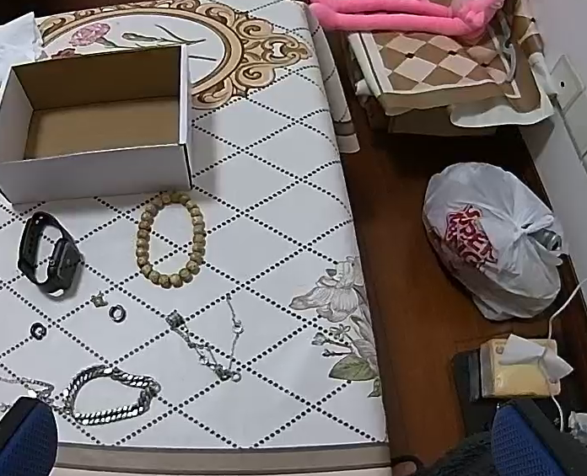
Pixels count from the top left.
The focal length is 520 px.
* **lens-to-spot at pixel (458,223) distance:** 808 mm
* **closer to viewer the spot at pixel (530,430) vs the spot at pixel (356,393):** the spot at pixel (530,430)
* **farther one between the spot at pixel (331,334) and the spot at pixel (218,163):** the spot at pixel (218,163)
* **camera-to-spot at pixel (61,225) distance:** 431 mm
